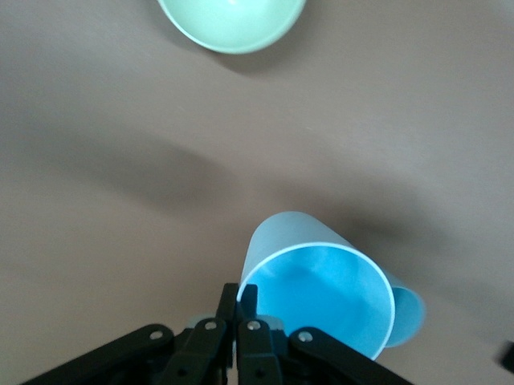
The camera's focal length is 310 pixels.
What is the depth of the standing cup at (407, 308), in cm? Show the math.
True size ≈ 6.2 cm
Edges: (404, 343), (410, 288)
Apparent size = √((410 − 404)² + (343 − 288)²) = 55 px
Distance = focal length × true size ÷ apparent size = 310 × 6.2 ÷ 55 = 34.9 cm
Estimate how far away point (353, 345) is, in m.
0.16
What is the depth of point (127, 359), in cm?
9.7
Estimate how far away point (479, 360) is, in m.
0.46
